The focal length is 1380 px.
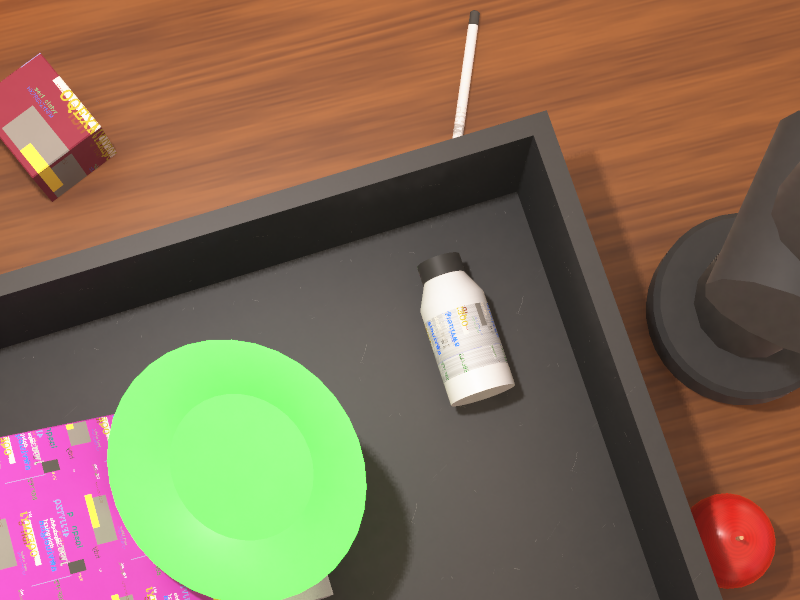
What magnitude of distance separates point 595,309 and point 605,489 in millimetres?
153

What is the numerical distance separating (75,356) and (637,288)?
38.6 centimetres

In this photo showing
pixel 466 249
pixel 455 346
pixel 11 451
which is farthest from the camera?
pixel 466 249

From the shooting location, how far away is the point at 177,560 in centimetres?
83.4

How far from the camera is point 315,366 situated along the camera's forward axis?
933 millimetres

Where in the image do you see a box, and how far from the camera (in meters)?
[50, 128], 0.914 meters

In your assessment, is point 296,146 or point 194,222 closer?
point 194,222

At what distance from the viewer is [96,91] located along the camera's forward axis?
0.98 metres

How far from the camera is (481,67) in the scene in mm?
984

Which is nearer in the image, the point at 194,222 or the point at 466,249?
the point at 194,222

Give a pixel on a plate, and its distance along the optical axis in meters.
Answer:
(236, 471), 0.823 meters

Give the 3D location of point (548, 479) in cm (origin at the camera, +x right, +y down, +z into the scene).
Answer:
(9.9, 11.9, 91.8)

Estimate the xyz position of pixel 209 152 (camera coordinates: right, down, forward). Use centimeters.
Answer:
(-13.4, -10.4, 96.9)

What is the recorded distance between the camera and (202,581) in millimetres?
832

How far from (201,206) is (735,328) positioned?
37.1 cm

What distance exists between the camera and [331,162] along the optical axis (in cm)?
96.8

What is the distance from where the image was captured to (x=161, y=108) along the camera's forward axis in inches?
38.44

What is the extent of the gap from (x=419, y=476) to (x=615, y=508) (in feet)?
0.43

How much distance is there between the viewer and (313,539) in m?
0.81
